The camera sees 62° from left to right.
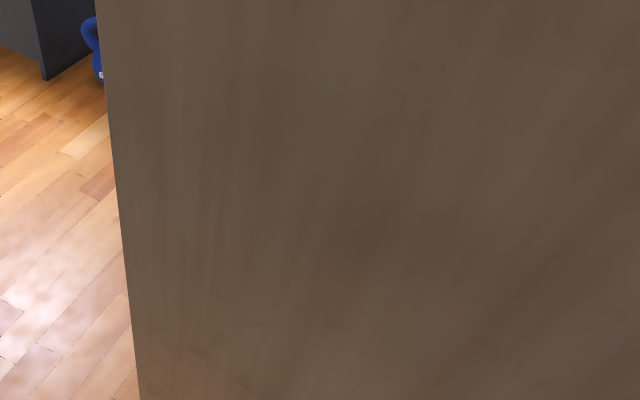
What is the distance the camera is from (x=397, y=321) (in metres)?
0.180

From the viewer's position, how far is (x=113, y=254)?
49.15 inches

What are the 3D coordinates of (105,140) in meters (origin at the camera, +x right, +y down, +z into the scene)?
(-0.596, -0.165, 1.486)

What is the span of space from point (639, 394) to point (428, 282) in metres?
0.069

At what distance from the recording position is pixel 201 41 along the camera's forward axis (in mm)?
136

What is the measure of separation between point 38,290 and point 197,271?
110.9 cm

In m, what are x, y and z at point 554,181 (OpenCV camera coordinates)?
(0.054, -0.004, 0.123)

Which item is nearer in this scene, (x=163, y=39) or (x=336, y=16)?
(x=336, y=16)

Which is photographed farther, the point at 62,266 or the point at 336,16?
the point at 62,266

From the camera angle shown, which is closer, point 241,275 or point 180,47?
point 180,47

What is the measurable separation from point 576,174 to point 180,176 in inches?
4.61

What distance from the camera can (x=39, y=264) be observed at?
3.916ft

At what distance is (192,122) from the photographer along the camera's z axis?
15.7cm

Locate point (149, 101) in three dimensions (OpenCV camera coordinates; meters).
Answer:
(-0.050, -0.029, 0.158)

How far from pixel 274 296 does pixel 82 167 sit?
1.355 meters

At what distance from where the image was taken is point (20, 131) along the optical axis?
56.90 inches

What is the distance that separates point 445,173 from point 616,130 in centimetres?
3.9

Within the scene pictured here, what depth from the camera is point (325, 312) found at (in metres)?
0.193

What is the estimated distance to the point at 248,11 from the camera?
0.125 metres

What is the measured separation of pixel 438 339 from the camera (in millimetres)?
177

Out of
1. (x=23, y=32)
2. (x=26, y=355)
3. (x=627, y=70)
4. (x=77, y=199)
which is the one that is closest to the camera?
(x=627, y=70)

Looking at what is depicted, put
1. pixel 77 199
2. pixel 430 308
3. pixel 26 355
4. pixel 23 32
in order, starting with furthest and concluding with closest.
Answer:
1. pixel 23 32
2. pixel 77 199
3. pixel 26 355
4. pixel 430 308
